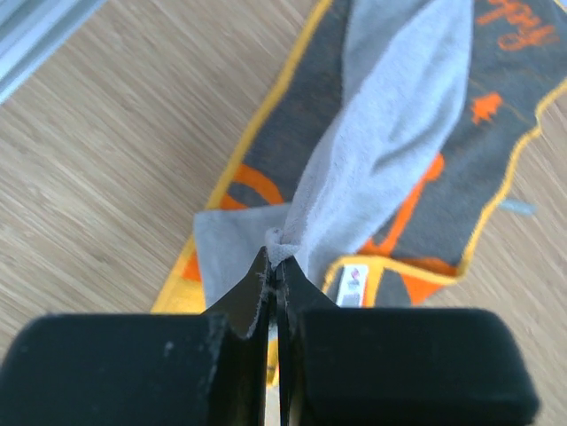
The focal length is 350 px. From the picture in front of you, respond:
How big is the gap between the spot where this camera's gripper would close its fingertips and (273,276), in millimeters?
38

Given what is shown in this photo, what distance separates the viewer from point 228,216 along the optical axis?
0.930 ft

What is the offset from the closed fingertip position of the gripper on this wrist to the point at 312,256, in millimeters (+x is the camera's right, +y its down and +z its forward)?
(27, 16, 144)

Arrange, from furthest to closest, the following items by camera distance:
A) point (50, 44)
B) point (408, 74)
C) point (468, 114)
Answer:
1. point (468, 114)
2. point (408, 74)
3. point (50, 44)

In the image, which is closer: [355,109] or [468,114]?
[355,109]

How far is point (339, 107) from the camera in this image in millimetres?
298

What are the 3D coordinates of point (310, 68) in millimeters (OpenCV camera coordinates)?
(22, -122, 290)

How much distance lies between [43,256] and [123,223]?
60 mm

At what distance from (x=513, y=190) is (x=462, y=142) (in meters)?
0.084

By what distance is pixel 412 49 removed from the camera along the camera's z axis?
0.295 meters

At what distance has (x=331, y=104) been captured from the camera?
11.66 inches

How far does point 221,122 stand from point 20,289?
0.639ft

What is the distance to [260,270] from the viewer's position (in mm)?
115

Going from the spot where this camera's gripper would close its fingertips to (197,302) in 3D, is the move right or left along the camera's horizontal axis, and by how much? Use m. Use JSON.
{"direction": "left", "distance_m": 0.068}

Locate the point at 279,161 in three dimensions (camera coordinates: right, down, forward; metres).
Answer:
(-0.004, -0.044, 0.291)

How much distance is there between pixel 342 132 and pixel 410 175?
8.9cm

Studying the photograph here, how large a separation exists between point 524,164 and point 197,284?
1.138 ft

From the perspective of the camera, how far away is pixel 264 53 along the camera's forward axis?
28.1 cm

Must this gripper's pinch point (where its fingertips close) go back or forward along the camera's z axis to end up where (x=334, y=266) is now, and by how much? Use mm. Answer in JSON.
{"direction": "forward", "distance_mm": 144}

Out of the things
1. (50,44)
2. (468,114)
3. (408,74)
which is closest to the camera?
(50,44)

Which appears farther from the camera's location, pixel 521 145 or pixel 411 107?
pixel 521 145

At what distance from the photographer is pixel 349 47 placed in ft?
0.959

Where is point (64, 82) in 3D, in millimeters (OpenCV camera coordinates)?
(-158, -95, 247)

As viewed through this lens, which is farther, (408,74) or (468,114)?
(468,114)

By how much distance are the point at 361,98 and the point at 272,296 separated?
0.220 metres

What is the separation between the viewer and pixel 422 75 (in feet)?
0.989

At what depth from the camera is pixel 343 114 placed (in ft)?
0.864
